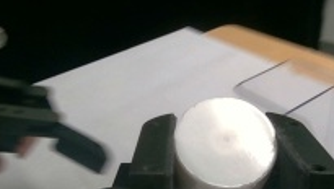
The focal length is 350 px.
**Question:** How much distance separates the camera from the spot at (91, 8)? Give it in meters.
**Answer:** 1.000

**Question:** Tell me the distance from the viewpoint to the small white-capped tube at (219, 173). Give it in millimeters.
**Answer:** 85

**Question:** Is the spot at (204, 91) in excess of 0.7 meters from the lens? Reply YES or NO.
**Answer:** NO

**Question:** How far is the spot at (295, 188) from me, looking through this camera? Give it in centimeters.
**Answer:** 7.6

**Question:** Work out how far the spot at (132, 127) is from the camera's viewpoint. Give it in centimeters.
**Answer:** 41.0

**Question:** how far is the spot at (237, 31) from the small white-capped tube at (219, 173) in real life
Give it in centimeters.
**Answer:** 58.5

